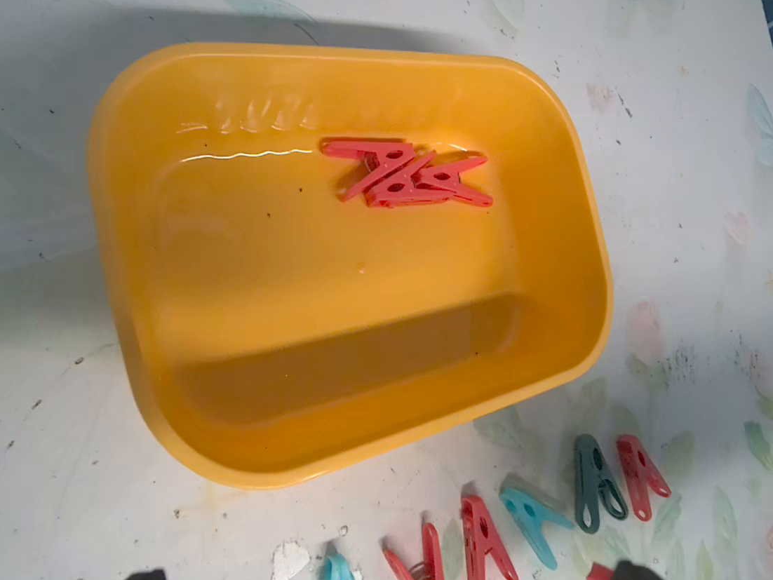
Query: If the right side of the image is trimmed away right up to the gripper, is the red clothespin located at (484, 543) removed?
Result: yes
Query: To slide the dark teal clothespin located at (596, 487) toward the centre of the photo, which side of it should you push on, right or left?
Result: right
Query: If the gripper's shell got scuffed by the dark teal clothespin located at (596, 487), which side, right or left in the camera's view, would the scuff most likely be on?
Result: right
